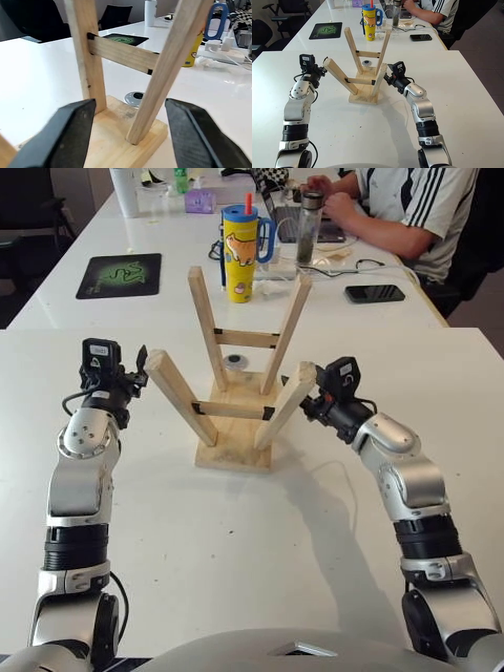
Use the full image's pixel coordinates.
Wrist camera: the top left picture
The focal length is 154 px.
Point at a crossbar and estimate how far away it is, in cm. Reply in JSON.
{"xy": [121, 52], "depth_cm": 17.4}
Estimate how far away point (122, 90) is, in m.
0.371
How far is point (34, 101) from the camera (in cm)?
32.4
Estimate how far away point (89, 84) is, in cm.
23.0
